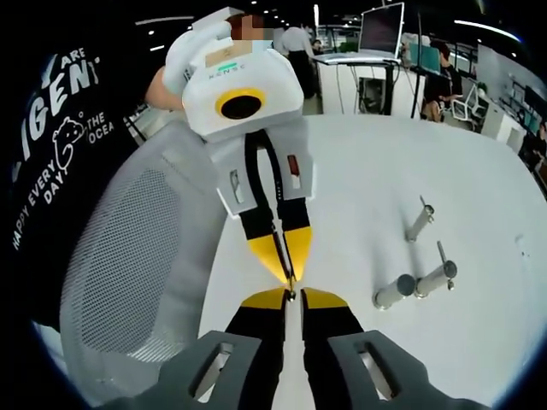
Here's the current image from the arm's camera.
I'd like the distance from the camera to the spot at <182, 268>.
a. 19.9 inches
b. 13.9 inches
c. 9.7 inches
c. 9.7 inches
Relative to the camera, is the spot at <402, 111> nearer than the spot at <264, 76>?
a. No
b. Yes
a. No
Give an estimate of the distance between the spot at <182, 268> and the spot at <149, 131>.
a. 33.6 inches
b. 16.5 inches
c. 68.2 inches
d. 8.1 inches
c. 68.2 inches
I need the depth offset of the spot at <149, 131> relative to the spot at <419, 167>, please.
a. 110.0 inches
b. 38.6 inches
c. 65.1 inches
b. 38.6 inches
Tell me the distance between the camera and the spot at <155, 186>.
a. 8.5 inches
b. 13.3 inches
a. 8.5 inches
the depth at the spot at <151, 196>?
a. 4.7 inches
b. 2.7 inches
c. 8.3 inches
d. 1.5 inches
c. 8.3 inches
